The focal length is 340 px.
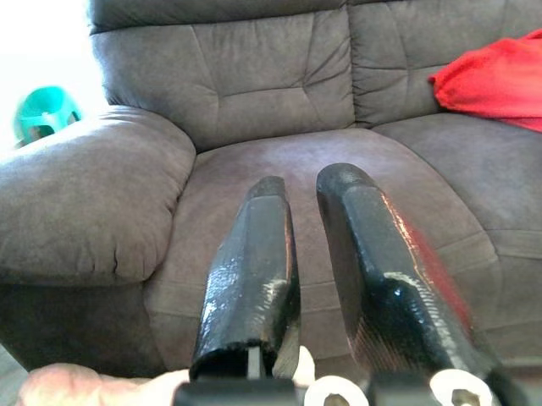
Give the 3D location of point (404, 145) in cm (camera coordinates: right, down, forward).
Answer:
(29.7, -11.1, 74.5)

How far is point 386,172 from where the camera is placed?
0.60m

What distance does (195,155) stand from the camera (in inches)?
33.83

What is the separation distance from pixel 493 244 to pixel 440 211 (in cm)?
8.8

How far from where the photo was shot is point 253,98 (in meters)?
0.87

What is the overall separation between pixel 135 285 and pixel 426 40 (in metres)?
0.92

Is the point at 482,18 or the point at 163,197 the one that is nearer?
the point at 163,197

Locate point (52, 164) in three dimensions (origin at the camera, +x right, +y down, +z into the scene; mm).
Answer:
(-293, -42, 455)

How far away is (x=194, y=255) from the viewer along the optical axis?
0.48 metres

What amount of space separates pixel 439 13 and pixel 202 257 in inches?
35.22

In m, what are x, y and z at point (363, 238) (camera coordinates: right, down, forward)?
(0.018, 0.008, 0.064)

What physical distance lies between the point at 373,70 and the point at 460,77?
216 millimetres

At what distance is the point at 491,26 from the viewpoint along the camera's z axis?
0.91 metres

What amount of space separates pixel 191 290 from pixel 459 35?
940 mm

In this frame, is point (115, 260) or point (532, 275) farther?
point (532, 275)

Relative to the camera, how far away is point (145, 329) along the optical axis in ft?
1.57

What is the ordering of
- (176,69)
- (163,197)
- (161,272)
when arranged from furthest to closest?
(176,69), (163,197), (161,272)

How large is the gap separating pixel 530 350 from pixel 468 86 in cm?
59.5

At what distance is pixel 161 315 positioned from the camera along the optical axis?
1.509ft

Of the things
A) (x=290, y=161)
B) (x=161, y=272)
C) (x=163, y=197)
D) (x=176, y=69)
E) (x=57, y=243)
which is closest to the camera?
(x=57, y=243)

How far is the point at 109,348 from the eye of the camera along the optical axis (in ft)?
1.64

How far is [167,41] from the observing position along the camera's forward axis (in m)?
0.85

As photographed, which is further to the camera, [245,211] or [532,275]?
[532,275]
